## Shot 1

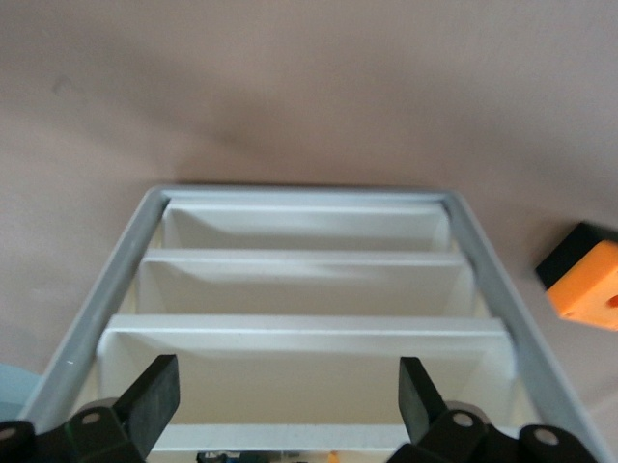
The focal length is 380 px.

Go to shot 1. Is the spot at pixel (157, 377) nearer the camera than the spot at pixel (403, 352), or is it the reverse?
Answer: The spot at pixel (157, 377).
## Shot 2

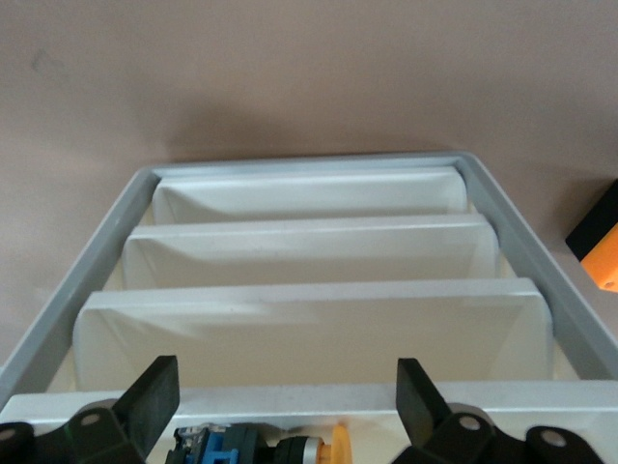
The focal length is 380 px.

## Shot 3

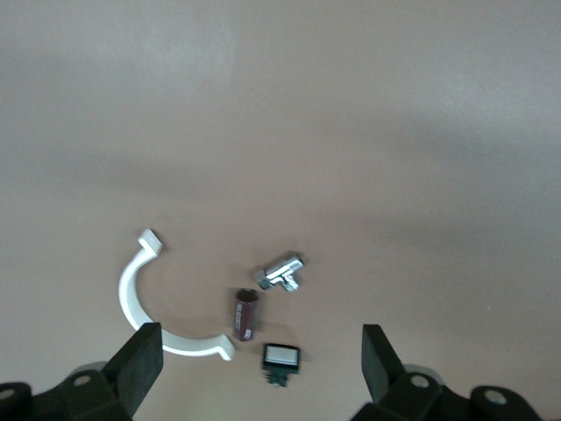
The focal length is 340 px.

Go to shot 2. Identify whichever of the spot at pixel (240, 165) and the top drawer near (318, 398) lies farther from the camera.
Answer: The spot at pixel (240, 165).
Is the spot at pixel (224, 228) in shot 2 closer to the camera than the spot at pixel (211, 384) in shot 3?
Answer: Yes.
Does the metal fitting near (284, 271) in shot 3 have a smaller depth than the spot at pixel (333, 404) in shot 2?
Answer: No.
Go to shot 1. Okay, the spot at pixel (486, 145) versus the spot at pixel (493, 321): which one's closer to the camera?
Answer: The spot at pixel (493, 321).
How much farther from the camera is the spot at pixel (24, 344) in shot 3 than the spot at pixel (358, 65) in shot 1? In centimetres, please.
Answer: 20.7cm.
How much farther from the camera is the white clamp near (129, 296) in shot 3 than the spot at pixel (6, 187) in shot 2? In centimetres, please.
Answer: 7.7cm.
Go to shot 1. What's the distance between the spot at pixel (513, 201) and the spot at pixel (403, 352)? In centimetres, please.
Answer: ~20.4cm.
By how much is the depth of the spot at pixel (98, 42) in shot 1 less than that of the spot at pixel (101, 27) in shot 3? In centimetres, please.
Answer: 6.2cm.
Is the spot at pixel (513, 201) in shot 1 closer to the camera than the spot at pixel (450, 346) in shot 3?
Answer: Yes.
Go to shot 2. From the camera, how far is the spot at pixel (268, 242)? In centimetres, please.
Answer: ~26.4cm.
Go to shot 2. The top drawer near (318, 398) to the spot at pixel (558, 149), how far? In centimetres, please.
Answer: ~29.2cm.
